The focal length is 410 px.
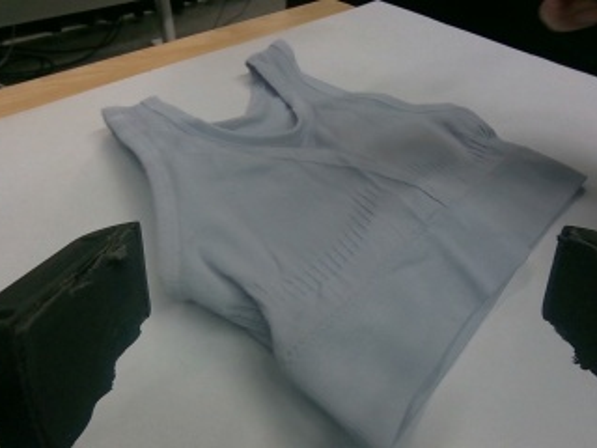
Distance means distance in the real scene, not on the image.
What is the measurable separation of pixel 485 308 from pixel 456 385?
0.055 m

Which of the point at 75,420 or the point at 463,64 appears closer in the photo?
the point at 75,420

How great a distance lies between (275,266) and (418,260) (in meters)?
0.087

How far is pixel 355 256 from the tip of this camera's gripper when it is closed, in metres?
0.124

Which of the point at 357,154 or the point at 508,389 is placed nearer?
the point at 508,389

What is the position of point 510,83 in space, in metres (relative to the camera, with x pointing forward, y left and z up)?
(0.462, -0.246, 0.164)

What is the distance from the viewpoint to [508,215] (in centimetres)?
28.3

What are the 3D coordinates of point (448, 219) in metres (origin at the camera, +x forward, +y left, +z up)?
(0.261, -0.098, 0.003)

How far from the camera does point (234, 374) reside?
21.1 cm

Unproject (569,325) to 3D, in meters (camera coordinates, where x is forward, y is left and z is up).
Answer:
(0.079, -0.054, -0.020)

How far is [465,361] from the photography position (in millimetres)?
220

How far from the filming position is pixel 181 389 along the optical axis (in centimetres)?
20.4

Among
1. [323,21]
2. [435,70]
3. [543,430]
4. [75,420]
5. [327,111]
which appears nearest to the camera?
[75,420]

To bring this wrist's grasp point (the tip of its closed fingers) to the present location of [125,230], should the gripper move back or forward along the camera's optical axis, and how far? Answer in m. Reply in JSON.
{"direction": "back", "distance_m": 0.030}

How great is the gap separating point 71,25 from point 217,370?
6.724 ft

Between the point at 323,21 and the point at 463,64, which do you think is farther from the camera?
the point at 323,21

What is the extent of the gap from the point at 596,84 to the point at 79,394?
592 millimetres

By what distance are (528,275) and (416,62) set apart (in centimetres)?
32.3

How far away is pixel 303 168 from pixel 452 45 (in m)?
0.383

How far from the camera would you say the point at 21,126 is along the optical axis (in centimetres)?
35.6

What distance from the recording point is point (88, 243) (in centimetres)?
7.8

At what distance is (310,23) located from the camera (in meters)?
0.566

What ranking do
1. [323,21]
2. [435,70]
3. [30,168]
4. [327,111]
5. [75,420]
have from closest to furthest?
[75,420], [30,168], [327,111], [435,70], [323,21]

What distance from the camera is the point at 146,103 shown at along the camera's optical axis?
34.2 cm

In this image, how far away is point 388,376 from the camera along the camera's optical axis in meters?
0.193

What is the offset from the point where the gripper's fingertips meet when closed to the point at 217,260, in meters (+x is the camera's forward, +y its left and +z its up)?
(0.106, 0.056, -0.012)

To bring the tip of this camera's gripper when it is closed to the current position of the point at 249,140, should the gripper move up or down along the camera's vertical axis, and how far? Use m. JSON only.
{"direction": "up", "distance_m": 0.072}
